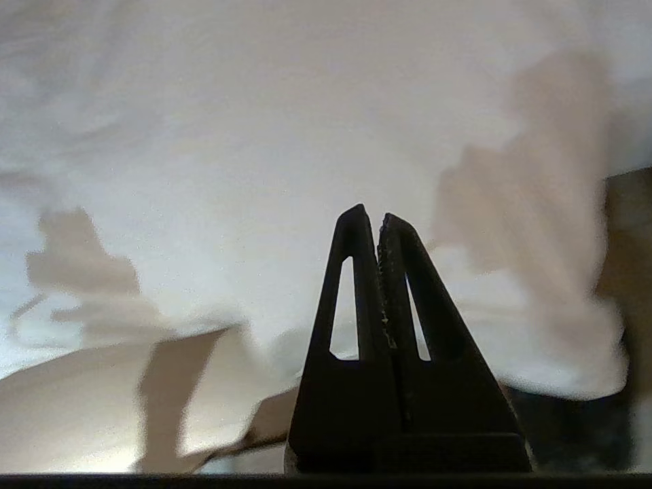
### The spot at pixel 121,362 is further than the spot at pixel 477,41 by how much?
Roughly 835 mm

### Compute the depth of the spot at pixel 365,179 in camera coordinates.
Roughly 342 mm

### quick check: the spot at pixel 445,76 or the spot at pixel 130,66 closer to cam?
The spot at pixel 445,76

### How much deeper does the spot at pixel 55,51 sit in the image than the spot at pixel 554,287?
Roughly 193 mm

